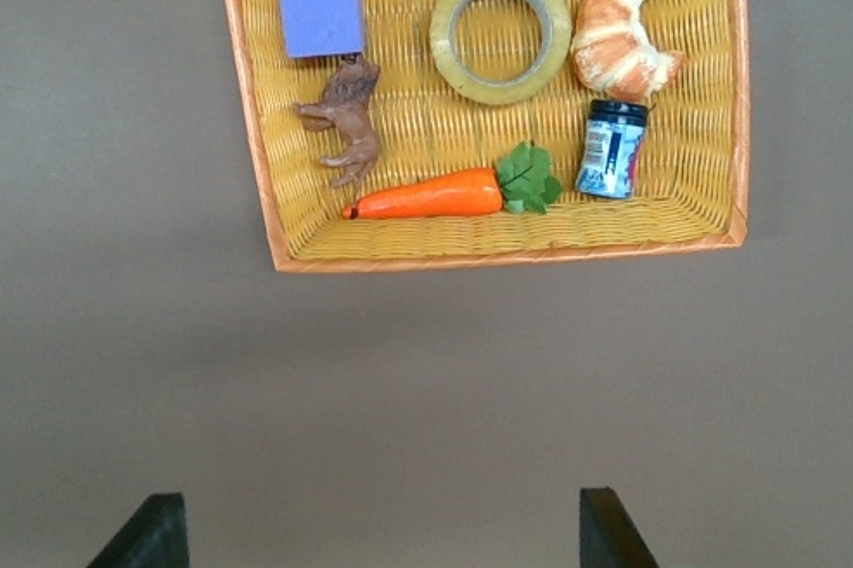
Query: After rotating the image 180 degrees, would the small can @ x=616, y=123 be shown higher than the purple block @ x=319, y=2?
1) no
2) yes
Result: 2
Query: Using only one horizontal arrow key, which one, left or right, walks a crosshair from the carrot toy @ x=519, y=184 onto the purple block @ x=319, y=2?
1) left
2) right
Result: 1
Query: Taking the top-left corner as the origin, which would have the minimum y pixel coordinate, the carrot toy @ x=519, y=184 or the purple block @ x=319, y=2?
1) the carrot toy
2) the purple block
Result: 2
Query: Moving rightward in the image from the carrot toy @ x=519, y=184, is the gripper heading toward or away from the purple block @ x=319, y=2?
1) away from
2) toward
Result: 1
